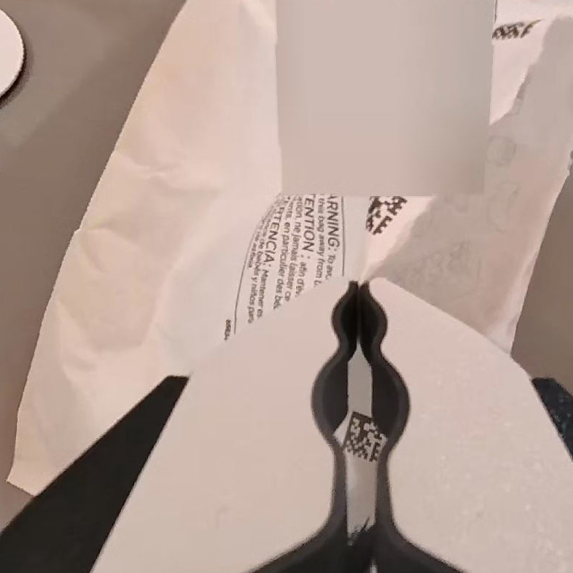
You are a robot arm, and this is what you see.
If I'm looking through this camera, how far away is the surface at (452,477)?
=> Roughly 7.4 cm.
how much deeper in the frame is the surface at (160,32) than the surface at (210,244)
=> Roughly 5.5 cm.
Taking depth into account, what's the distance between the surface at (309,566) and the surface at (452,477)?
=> Roughly 2.2 cm.
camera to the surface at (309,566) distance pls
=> Roughly 6.7 cm.
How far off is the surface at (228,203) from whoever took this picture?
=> Roughly 24.0 cm.
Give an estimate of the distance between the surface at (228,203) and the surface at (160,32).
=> Roughly 10.1 cm.
